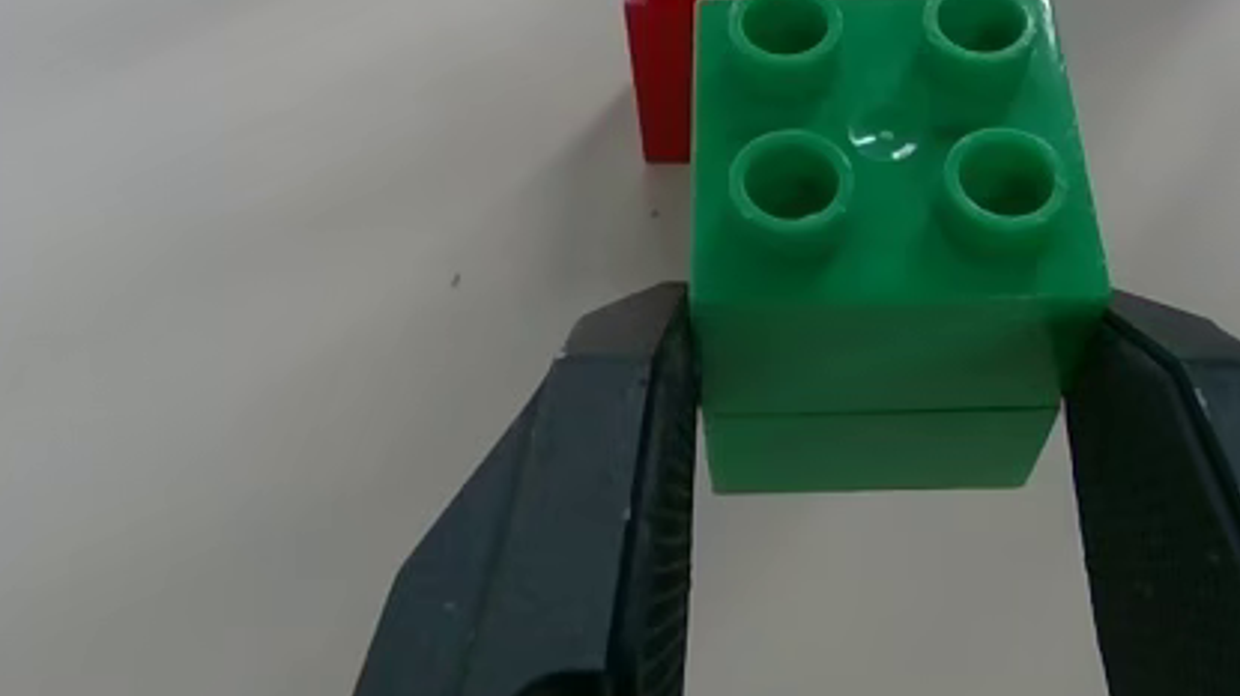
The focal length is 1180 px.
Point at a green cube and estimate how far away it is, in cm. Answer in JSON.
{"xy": [888, 225], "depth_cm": 9.3}
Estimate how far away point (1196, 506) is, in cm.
6.9
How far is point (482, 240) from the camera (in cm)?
21.1
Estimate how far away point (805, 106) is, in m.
0.10
